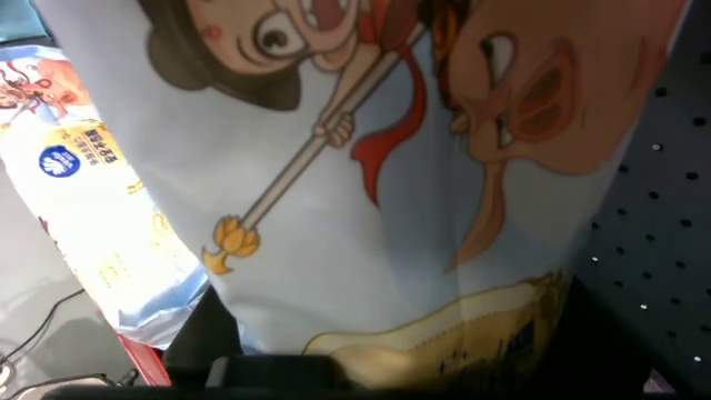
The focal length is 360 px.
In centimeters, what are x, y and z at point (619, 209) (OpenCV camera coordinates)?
(20.8, 0.8, 28.1)

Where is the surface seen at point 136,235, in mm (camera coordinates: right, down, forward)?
(-124, 20, 208)

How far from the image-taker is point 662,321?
0.284 metres

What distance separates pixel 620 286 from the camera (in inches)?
11.88

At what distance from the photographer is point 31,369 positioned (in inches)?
37.61

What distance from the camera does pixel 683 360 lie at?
27.9 cm

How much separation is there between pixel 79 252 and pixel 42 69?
153 mm

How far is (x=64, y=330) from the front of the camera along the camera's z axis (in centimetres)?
99.1

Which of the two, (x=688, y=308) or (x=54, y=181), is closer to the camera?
(x=54, y=181)

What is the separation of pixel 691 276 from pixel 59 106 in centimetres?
45.8

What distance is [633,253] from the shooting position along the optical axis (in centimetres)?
28.3

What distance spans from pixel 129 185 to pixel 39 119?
7.9cm

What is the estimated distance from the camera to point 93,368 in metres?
0.972

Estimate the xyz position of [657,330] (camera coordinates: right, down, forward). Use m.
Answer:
(0.245, 0.105, 0.289)

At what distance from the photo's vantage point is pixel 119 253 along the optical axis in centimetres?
20.2

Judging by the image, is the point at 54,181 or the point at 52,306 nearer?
the point at 54,181

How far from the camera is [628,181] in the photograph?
0.865ft

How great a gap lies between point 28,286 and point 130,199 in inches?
44.77

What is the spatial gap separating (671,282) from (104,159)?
1.334 feet

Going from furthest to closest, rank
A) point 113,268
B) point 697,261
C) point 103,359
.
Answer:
point 103,359, point 697,261, point 113,268

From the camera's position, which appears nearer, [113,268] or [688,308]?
[113,268]

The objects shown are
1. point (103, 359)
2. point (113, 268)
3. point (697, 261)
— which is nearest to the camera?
point (113, 268)

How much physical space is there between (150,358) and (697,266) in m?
0.406
